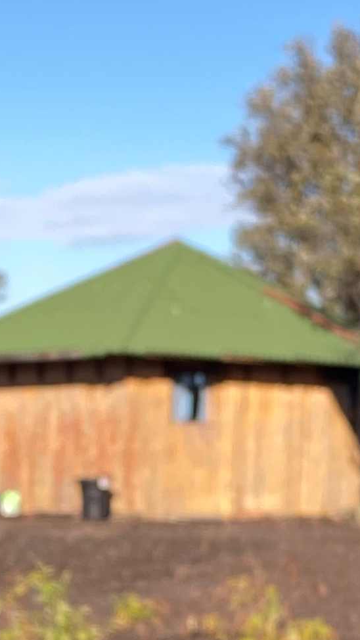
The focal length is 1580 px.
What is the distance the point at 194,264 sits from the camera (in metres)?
27.7

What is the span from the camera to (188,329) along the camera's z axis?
2441 centimetres

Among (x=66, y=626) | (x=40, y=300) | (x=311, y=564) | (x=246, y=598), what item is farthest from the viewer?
(x=40, y=300)

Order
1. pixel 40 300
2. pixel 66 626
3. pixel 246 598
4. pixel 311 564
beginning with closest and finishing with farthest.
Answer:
1. pixel 66 626
2. pixel 246 598
3. pixel 311 564
4. pixel 40 300

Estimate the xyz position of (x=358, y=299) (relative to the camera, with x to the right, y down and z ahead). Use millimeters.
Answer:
(3460, -379, 30871)

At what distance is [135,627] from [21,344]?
48.1 feet

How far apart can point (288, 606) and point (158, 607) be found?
0.97m

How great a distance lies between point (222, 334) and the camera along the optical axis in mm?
24368

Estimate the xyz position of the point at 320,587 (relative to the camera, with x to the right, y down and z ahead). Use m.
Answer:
(1.14, 2.15, 12.61)

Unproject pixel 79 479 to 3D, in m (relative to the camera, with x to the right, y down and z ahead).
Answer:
(-1.53, 2.43, 23.99)

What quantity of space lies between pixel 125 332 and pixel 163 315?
106cm

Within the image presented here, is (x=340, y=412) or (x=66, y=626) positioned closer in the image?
(x=66, y=626)

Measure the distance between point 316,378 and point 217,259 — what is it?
157 inches

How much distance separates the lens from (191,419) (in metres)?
24.3

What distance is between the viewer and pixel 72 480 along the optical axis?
80.2ft

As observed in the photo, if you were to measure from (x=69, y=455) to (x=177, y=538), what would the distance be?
649 centimetres

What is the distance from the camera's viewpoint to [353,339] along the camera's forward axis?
25.6 metres

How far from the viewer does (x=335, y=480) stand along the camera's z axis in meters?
25.1

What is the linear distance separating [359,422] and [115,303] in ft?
14.8

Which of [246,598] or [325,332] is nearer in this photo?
[246,598]

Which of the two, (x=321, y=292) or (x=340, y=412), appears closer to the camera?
(x=340, y=412)

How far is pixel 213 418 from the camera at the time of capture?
79.5ft

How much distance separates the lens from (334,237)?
95.9 feet
